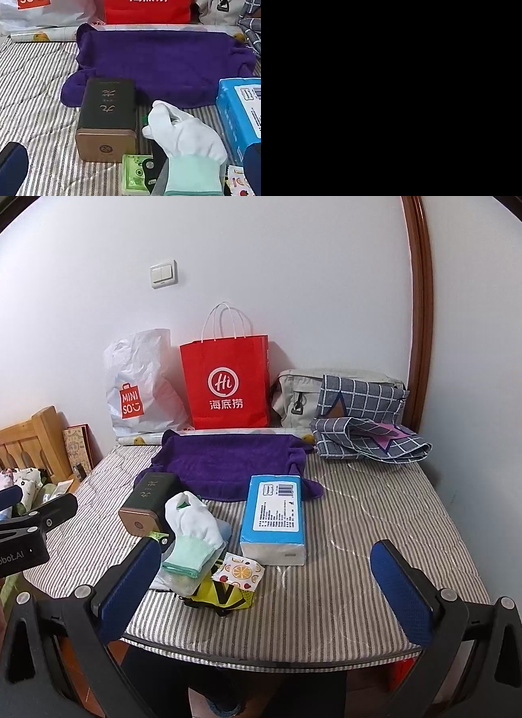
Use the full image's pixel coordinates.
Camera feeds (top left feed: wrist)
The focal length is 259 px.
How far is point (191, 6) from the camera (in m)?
0.684
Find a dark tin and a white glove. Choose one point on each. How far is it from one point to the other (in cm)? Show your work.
Dark tin: at (106, 121), depth ≈ 33.8 cm
White glove: at (183, 140), depth ≈ 31.2 cm
Gap in the image plane ≈ 10.2 cm
Depth gap = 33.8 - 31.2 = 2.6 cm
Distance = √(gap in the image plane² + depth gap²) = √(10.2² + 2.6²) = 10.5 cm
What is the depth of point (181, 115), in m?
0.349
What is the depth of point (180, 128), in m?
0.316
